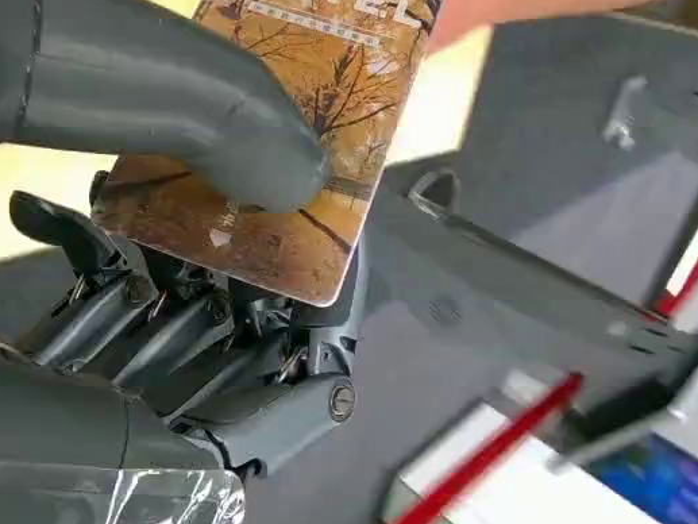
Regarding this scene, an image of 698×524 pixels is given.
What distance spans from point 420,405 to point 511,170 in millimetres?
1347

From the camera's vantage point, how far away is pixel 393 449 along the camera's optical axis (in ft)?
10.464

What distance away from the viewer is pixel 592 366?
1.248m

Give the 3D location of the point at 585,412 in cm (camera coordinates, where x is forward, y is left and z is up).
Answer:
(127.7, -50.2, -32.2)

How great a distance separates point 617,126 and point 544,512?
7.046 feet

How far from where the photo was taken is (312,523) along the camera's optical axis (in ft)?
9.334

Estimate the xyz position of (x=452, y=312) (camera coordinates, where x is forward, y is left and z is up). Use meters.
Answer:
(1.457, -0.252, -0.125)

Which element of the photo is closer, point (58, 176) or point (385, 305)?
point (58, 176)

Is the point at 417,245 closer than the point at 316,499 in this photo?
Yes

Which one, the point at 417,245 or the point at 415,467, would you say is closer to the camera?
the point at 417,245

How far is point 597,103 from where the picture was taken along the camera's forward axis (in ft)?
9.947

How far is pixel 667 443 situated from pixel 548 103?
203.59 inches

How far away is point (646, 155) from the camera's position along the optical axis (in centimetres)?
405.8

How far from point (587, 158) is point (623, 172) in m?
0.715

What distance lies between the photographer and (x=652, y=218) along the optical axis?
4932mm

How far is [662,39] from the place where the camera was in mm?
3276

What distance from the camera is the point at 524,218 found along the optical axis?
3.025m

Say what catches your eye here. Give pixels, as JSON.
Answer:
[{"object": "brown card", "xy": [351, 112]}]
